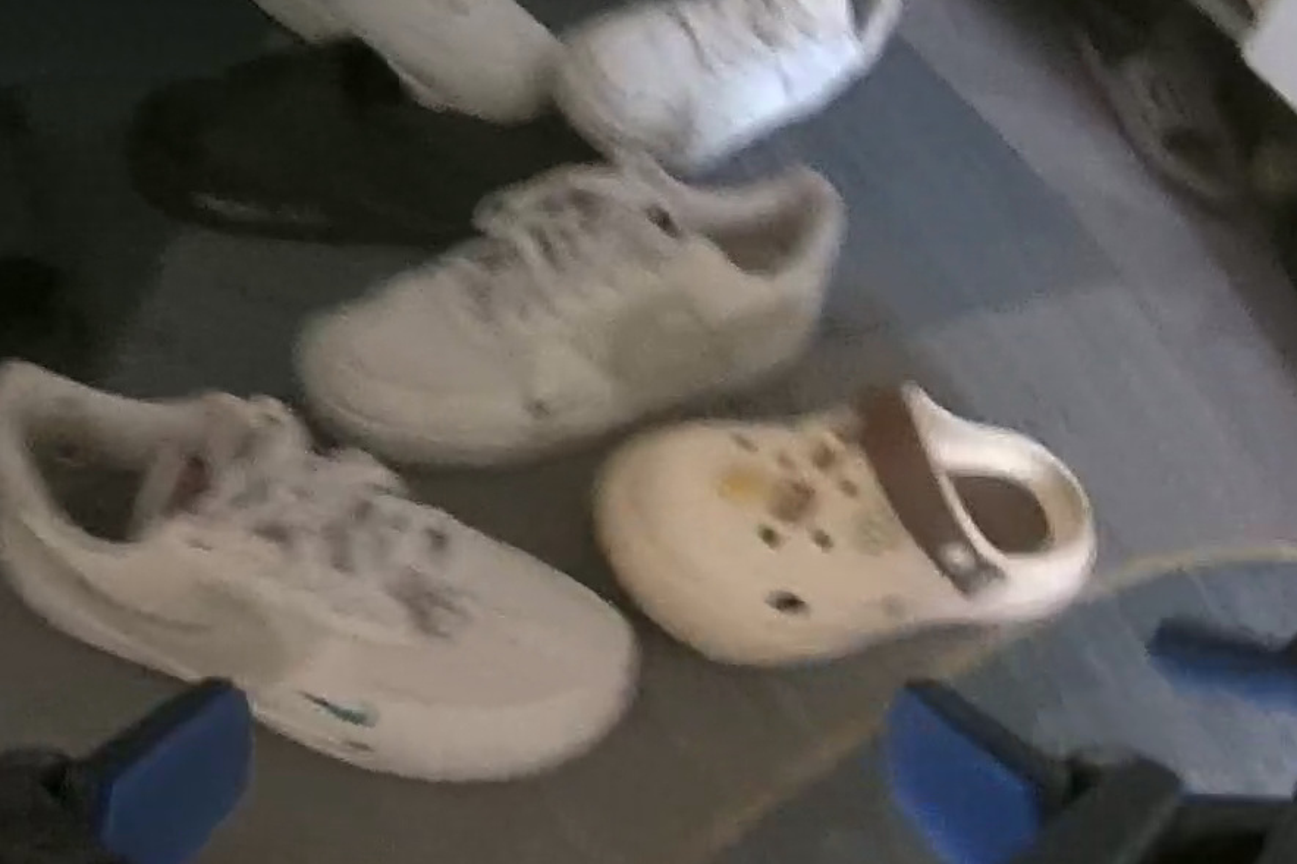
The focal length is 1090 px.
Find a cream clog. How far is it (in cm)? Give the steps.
Position in the image: (845, 518)
Edges: (824, 408), (866, 649)
Apparent span = √((866 - 824)² + (649 - 408)²) = 245 px
True span ≈ 11.3 cm
Depth = focal length × true span / apparent span = 1090 × 11.3 / 245 = 50.3 cm
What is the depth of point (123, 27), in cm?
71.4
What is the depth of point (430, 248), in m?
0.624
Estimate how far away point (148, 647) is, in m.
0.408
